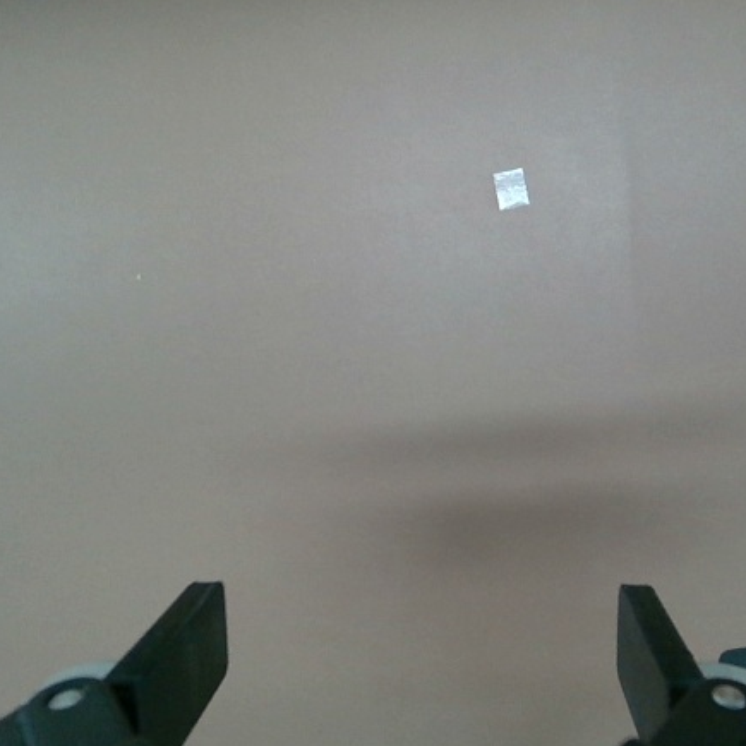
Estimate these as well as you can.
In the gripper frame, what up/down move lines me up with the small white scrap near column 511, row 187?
6.2 inches up
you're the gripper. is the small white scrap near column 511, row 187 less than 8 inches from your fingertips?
no
